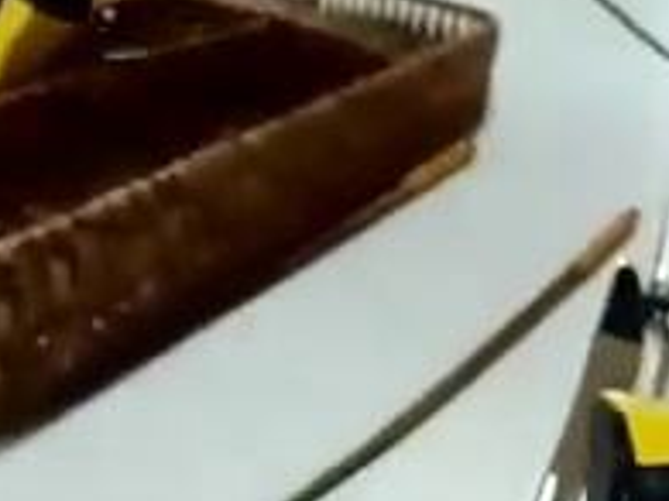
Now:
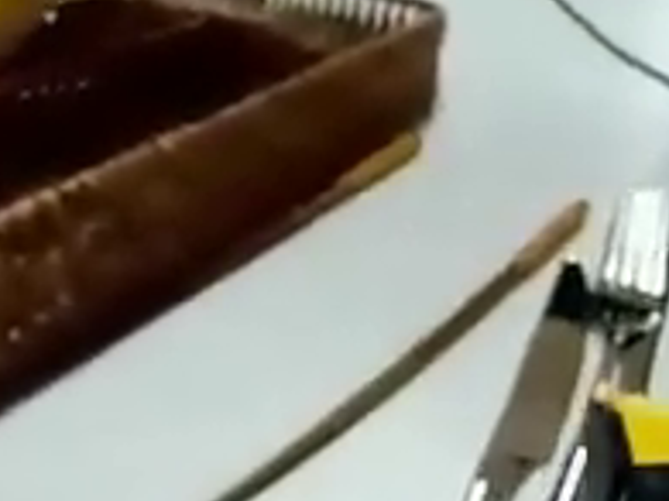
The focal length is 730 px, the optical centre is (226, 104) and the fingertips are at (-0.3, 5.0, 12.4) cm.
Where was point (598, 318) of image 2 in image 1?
[652, 319]
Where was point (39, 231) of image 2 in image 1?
[132, 220]
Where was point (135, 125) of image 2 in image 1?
[209, 121]
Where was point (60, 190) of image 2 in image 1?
[152, 180]
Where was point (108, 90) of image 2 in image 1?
[177, 86]
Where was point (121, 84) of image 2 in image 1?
[190, 80]
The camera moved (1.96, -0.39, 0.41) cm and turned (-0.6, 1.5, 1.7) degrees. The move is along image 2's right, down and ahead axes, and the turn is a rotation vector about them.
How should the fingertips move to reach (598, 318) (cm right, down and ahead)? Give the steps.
In image 1: (652, 319)
Lens distortion: too large to triangulate
Depth by eye ≈ 21.0 cm
Right of the camera ≈ 12.2 cm
Down from the camera ≈ 7.0 cm
Offset = (right, down, depth) - fingertips = (12.2, 7.0, 21.0) - (-0.3, 5.0, 12.4) = (12.5, 2.0, 8.6) cm
Between the fingers? no
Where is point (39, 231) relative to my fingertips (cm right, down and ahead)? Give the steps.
In image 1: (132, 220)
Lens distortion: small
Without the rotation = (132, 220) rotated by (0.6, -1.5, -1.7) degrees = (116, 216)
Shift in x = 116 - 39 = 77 px
Pixels from centre = 116 - 226 = -110 px
Depth = (focal length * move right - pixels from centre * move ahead) / shift = (730 * 1.96 - (-110) * 0.41) / 77 = (1430.8 - (-45.1)) / 77 = 1475.9 / 77 = 19.2 cm
Right of the camera ≈ -5.1 cm
Down from the camera ≈ 3.5 cm
Offset = (right, down, depth) - fingertips = (-5.1, 3.5, 19.2) - (-0.3, 5.0, 12.4) = (-4.8, -1.5, 6.8) cm
Between the fingers? no
